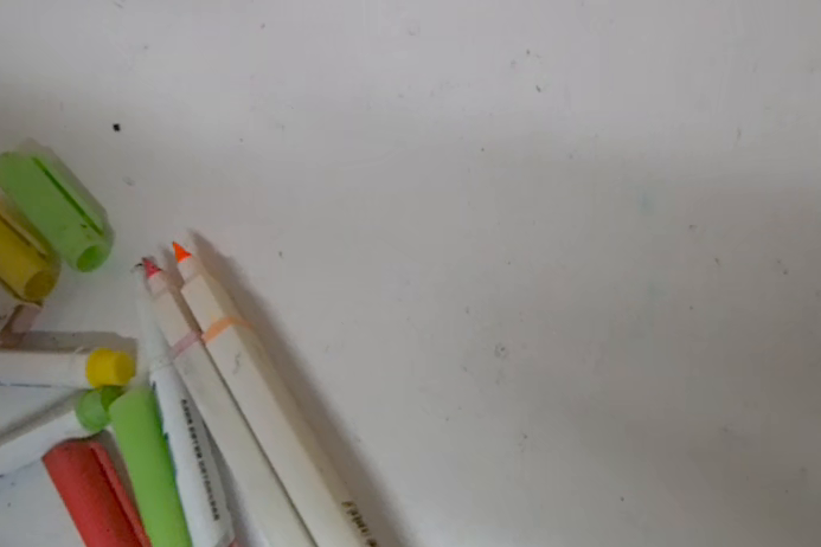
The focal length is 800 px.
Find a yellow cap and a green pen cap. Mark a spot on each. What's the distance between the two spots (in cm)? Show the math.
Yellow cap: pixel (106, 366), depth ≈ 21.6 cm
Green pen cap: pixel (34, 178), depth ≈ 23.0 cm
Difference in the image plane ≈ 5.7 cm
Depth difference = 23.0 - 21.6 = 1.4 cm
Straight-line distance = √(difference in the image plane² + depth difference²) = √(5.7² + 1.4²) = 5.9 cm
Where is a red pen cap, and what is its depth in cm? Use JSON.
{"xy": [82, 469], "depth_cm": 21.3}
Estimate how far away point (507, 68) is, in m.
0.207
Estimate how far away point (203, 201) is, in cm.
22.4
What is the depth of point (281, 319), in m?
0.213
